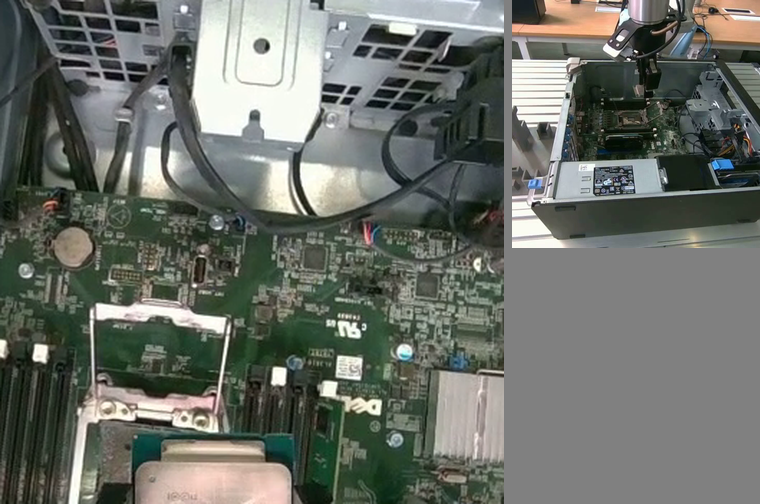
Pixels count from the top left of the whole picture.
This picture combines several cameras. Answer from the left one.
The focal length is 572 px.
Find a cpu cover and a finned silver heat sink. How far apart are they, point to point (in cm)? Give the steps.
Cpu cover: pixel (163, 340), depth ≈ 28.9 cm
Finned silver heat sink: pixel (474, 415), depth ≈ 27.1 cm
Difference in the image plane ≈ 15.4 cm
Depth difference = 28.9 - 27.1 = 1.8 cm
Straight-line distance = √(difference in the image plane² + depth difference²) = √(15.4² + 1.8²) = 15.5 cm
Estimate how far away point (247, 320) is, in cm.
28.9
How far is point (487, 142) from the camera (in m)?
0.221
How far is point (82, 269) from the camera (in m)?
0.292
